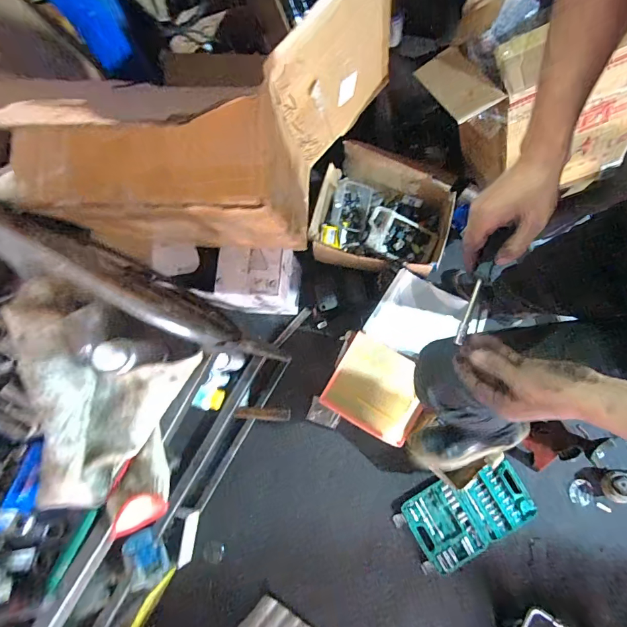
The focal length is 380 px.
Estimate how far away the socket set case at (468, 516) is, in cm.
123.5
